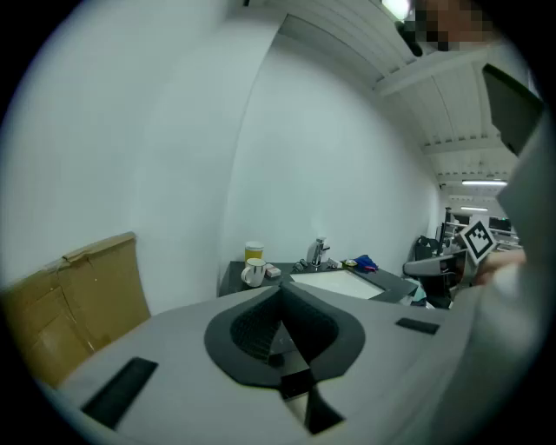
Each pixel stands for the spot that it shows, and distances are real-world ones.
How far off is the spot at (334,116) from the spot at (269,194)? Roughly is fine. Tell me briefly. Just about 76 cm.
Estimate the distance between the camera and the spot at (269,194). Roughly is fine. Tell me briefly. About 68 cm.
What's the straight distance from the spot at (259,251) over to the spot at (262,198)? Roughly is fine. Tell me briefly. roughly 27 cm
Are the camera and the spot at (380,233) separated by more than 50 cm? Yes.
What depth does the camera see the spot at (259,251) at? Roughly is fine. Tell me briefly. The camera is 55 cm from the spot at (259,251).
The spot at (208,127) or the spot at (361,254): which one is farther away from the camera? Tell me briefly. The farther one is the spot at (361,254).
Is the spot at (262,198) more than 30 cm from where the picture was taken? Yes.
